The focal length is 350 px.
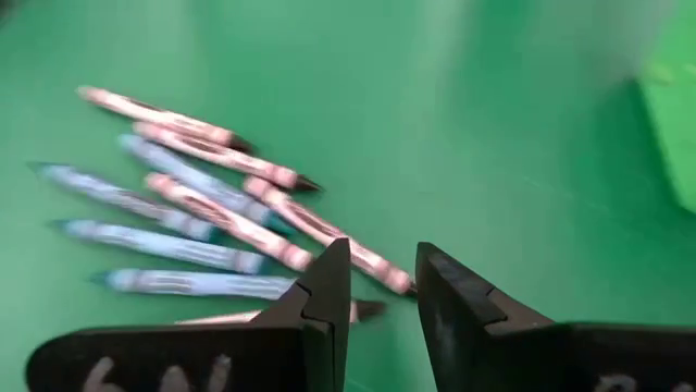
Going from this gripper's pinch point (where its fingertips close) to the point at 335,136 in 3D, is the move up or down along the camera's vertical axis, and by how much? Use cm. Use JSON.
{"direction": "up", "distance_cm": 4.8}

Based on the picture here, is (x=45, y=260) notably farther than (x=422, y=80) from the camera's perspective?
No

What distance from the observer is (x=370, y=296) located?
5.60 inches

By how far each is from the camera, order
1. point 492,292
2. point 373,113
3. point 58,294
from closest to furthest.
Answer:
1. point 492,292
2. point 58,294
3. point 373,113

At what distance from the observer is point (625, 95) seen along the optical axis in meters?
0.19

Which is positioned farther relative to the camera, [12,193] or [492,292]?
[12,193]

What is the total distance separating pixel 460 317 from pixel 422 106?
13.5 cm

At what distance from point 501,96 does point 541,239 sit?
0.08m

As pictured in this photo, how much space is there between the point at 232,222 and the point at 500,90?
0.15 m

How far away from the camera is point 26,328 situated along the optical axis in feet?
0.44

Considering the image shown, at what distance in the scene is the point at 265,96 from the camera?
0.18 metres

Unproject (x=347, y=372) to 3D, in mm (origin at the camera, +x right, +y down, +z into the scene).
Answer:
(-1, 65, 130)

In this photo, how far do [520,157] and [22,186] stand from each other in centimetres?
23.2

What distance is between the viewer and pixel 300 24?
0.685 ft

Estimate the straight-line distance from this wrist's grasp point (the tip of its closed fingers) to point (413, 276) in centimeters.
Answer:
4.1

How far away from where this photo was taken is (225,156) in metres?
0.16

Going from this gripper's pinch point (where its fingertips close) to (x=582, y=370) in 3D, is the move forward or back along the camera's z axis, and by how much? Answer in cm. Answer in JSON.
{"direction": "back", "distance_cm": 7.0}

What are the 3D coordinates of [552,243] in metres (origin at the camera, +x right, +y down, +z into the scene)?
(0.087, 0.020, 0.152)

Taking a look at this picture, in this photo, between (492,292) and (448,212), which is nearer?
(492,292)

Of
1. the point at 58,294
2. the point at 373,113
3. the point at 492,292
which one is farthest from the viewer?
the point at 373,113

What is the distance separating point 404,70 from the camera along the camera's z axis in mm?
195

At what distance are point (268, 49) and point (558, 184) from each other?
0.17 metres

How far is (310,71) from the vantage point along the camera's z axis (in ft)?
0.63

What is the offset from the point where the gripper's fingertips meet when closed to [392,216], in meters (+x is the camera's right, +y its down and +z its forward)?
(0.007, -0.010, 0.048)

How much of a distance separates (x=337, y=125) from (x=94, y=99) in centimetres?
12.3

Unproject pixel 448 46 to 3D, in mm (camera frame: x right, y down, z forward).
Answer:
(56, -87, 203)

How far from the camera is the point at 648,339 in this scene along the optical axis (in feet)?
0.12
